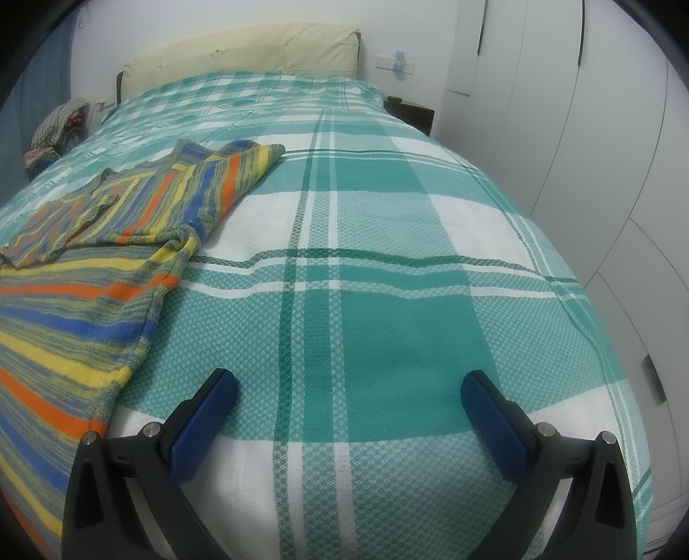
nearest to cam (the surface at (418, 97)|the surface at (307, 402)): the surface at (307, 402)
range to the surface at (170, 375): 8.3 cm
the surface at (481, 451) distance to camera: 7.5 cm
far object the surface at (434, 341) vs the surface at (333, 166): the surface at (333, 166)
